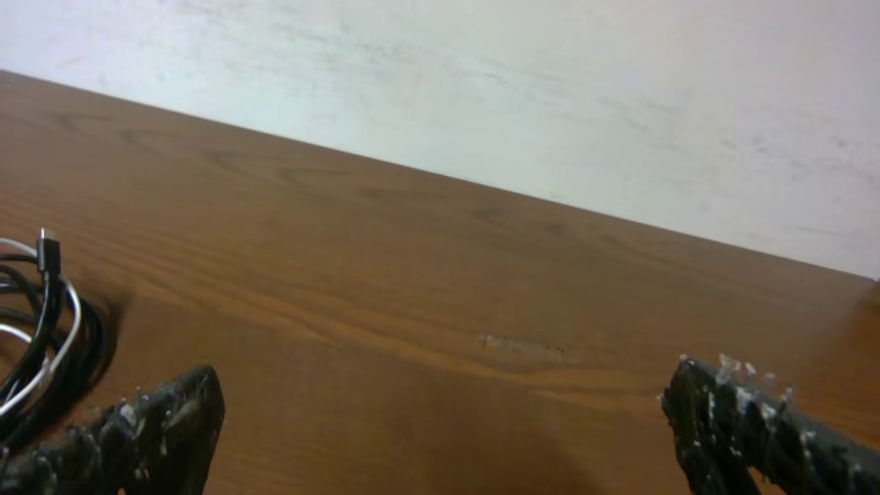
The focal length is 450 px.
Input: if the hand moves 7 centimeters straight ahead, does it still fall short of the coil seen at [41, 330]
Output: yes
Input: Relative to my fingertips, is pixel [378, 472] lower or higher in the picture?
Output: lower
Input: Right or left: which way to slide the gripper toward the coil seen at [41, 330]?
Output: left
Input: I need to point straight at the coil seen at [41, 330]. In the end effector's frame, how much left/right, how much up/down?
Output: 21.2 centimeters left, then 6.9 centimeters down
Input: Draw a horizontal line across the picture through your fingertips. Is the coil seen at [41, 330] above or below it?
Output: above
